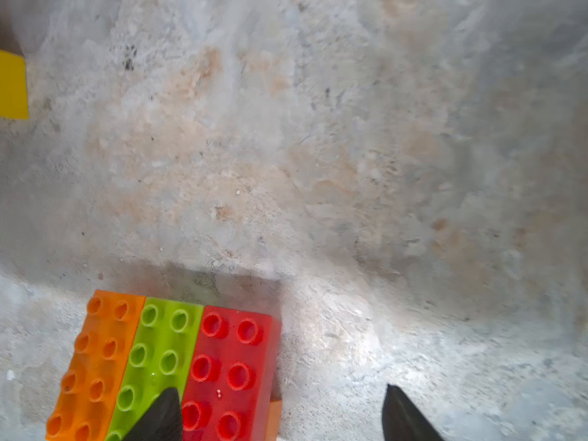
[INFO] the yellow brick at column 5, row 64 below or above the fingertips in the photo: Above.
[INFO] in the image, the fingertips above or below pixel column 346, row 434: Above.
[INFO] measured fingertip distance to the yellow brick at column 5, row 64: 21.5 cm.
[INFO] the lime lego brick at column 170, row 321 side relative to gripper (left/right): Left.
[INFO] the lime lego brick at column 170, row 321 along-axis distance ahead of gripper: 4.3 cm.
